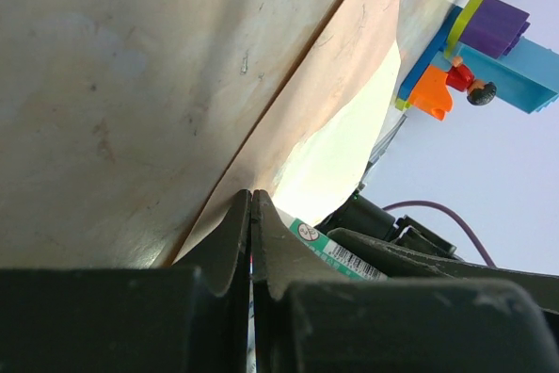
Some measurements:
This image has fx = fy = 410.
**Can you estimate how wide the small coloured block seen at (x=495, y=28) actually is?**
4.0 centimetres.

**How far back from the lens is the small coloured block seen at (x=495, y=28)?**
34.5 centimetres.

